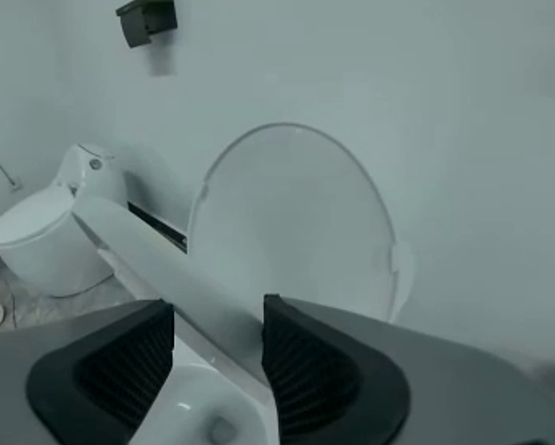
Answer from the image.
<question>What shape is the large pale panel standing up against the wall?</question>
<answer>A rounded oval</answer>
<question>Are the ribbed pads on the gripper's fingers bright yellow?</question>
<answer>No, they're black.</answer>
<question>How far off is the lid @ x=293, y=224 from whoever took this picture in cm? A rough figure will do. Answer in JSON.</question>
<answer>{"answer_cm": 32}</answer>
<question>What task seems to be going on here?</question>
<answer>The gripper seems to be raising or lowering a toilet seat.</answer>
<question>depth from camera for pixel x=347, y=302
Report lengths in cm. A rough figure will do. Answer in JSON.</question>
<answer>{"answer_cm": 32}</answer>
